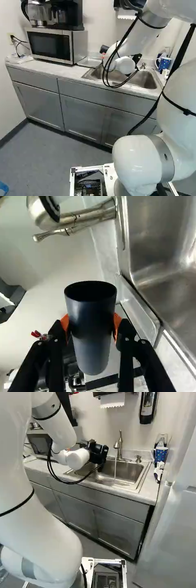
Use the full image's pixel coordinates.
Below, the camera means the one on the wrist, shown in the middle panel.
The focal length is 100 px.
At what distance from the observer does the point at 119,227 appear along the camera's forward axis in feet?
1.086

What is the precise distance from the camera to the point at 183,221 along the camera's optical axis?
12.06 inches

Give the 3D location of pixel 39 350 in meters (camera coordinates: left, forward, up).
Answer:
(0.067, 0.104, -0.065)

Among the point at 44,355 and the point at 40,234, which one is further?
the point at 40,234

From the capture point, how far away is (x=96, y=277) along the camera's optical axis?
567 mm

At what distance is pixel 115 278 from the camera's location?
55.7 centimetres

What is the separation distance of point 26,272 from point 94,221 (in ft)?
1.296

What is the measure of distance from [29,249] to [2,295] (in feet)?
0.747

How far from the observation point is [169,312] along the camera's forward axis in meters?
0.302

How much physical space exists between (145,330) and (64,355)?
444 millimetres

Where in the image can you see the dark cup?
(92, 308)

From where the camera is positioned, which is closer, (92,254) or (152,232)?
(152,232)

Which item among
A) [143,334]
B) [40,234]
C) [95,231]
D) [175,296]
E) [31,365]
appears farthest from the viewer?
[143,334]

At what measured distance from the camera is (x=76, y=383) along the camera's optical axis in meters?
0.702

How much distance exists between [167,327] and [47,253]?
527 mm

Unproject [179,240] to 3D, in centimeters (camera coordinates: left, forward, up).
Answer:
(-26.5, 33.9, 17.6)

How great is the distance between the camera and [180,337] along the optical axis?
9.92 inches

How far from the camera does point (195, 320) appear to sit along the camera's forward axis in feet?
0.891
